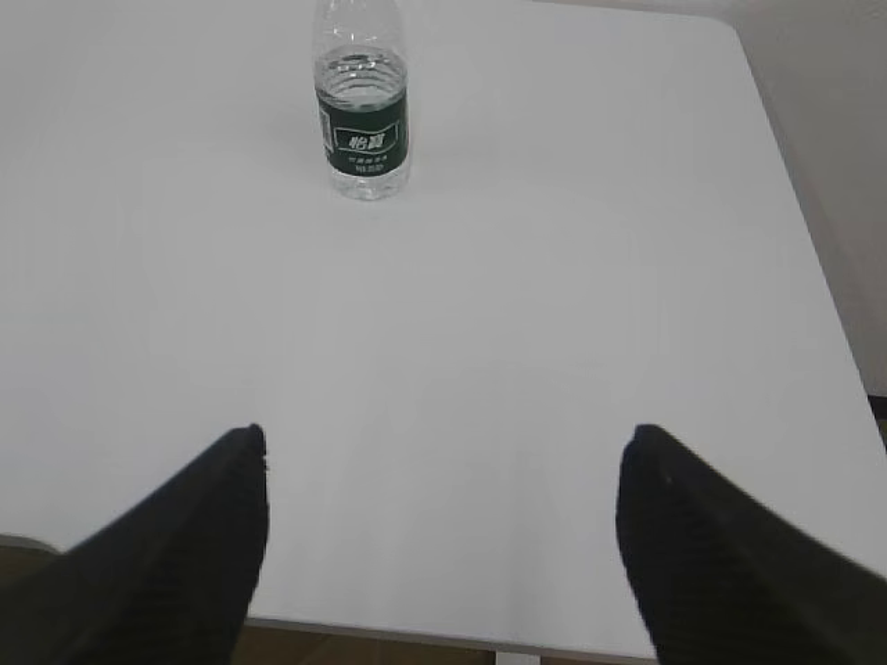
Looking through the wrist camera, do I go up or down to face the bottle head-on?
Up.

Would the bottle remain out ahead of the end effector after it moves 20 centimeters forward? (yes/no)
Yes.

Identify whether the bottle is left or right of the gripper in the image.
Left.

